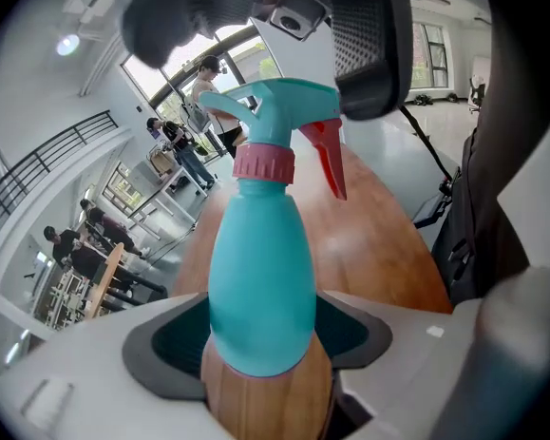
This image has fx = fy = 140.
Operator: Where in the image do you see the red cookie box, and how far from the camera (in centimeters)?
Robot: I can't see the red cookie box here.
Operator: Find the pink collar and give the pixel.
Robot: x=263, y=162
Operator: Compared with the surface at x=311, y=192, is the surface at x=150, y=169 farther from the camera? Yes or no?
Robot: Yes.
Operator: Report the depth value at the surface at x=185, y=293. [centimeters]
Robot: I'd estimate 30.5 centimeters.
